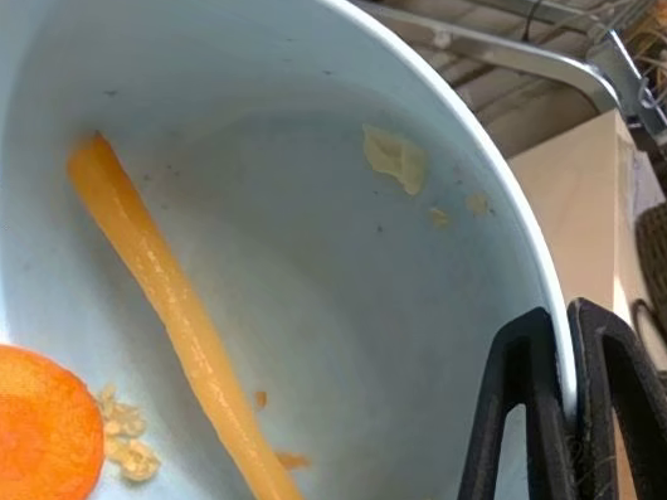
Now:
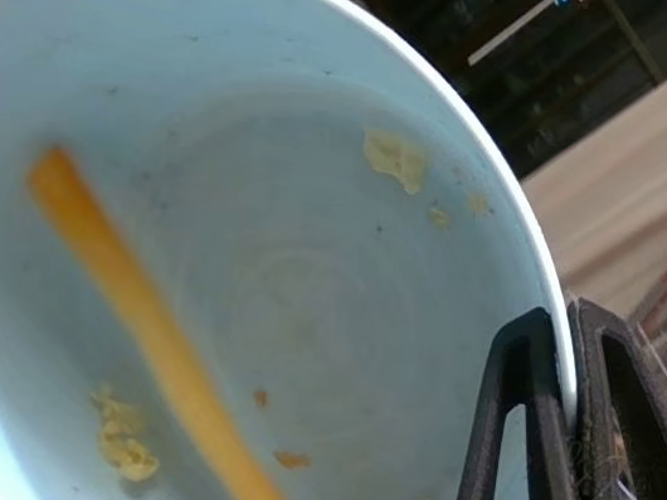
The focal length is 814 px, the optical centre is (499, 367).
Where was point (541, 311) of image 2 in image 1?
on the gripper
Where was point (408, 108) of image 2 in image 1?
moved
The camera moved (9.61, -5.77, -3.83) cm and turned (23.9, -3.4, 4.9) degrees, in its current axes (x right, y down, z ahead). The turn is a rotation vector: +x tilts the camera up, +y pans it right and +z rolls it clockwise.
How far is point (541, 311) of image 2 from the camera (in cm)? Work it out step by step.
Same point in image 1: it moves with the camera, so can't triangulate
Depth by eye ~ 12.2 cm
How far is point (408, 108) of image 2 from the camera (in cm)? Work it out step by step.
Same point in image 1: it moved, so can't triangulate
Depth by eye ~ 13.4 cm
